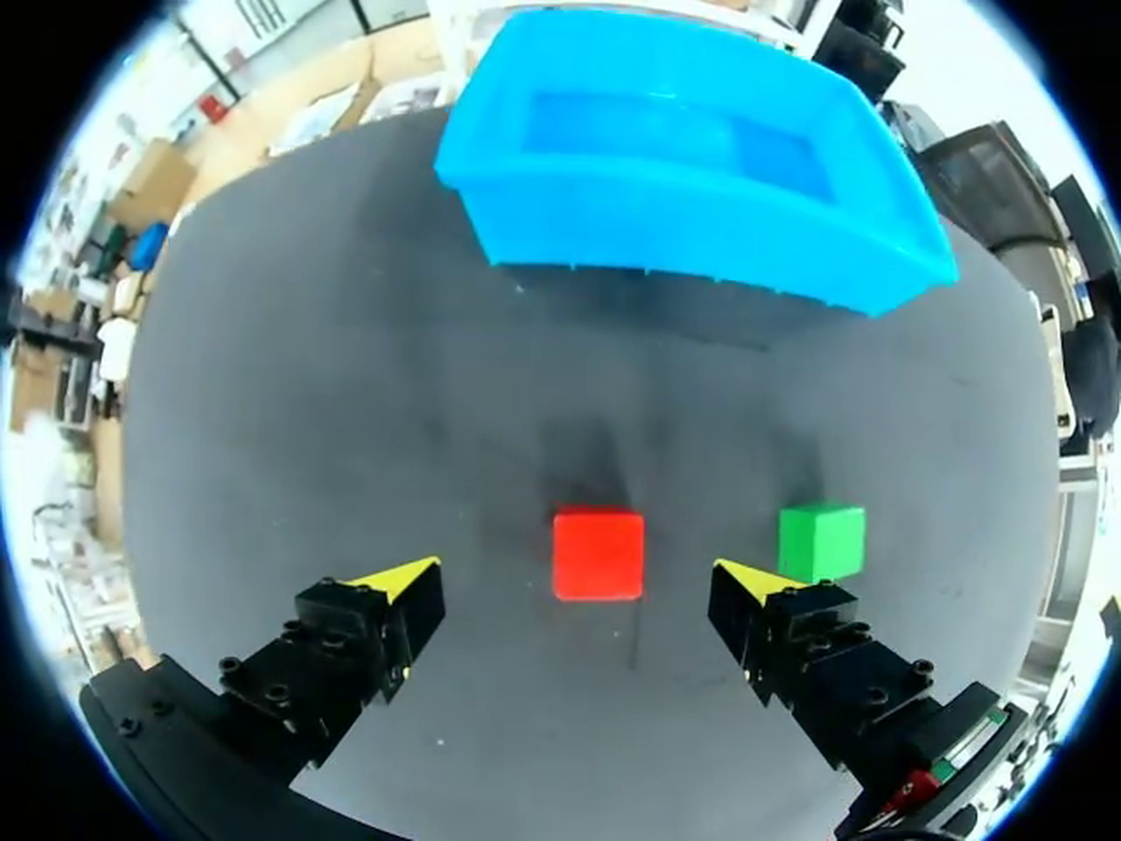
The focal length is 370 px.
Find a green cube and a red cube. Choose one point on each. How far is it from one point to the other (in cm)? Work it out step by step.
Green cube: pixel (818, 535), depth ≈ 12.0 cm
Red cube: pixel (598, 542), depth ≈ 11.7 cm
Gap in the image plane ≈ 8.9 cm
Depth gap = 12.0 − 11.7 = 0.3 cm
Distance = √(gap in the image plane² + depth gap²) = √(8.9² + 0.3²) = 8.9 cm
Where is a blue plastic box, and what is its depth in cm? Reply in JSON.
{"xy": [617, 139], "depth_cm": 16.8}
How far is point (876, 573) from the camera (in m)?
0.146
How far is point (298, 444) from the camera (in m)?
0.147
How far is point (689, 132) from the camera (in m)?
0.170
